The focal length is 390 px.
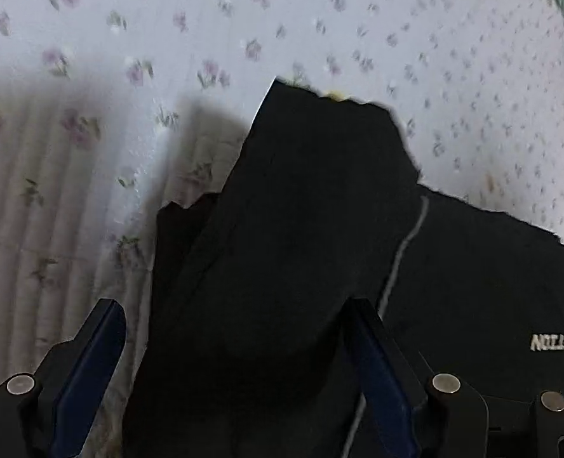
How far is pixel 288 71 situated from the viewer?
206 mm

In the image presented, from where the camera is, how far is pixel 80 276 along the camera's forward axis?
0.13 m

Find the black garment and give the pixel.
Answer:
(469, 276)

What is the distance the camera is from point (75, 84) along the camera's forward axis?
0.448 ft

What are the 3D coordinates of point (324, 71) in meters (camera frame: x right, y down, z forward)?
(0.027, -0.094, 0.223)

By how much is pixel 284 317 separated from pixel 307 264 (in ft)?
0.06

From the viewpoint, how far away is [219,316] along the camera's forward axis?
11.5 cm

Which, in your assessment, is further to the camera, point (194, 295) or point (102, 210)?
point (102, 210)

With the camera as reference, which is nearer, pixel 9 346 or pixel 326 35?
pixel 9 346

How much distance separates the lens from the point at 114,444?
5.16 inches

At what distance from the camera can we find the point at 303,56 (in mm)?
214

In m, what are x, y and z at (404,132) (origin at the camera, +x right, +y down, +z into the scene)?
(0.089, -0.067, 0.267)

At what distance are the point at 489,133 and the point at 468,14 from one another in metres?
0.14

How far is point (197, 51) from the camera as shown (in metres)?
0.17

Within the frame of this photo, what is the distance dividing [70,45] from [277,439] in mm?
174

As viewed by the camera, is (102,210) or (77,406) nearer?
(77,406)

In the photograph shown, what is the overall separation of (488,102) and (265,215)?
0.35 metres

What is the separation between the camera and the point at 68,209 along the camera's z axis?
131mm
